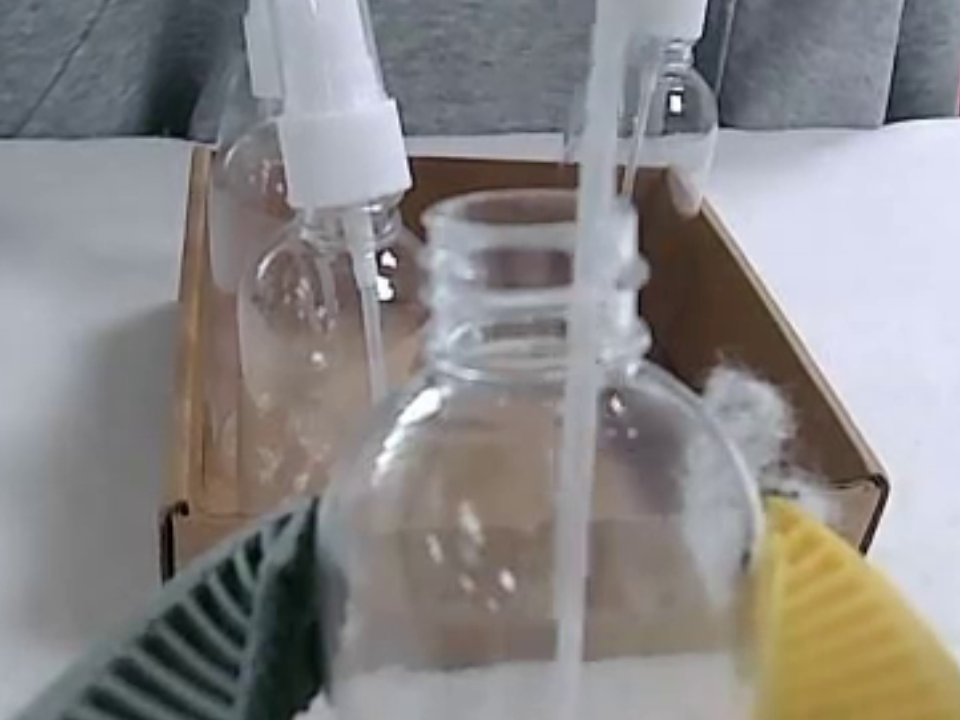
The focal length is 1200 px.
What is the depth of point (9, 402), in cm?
37.2
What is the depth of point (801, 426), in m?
0.32
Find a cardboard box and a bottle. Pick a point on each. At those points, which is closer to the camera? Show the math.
Cardboard box: pixel (708, 306), depth: about 38.3 cm
Bottle: pixel (434, 545), depth: about 10.8 cm
Comparison: 10.8 < 38.3
Closer to the camera: bottle
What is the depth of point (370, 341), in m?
0.27
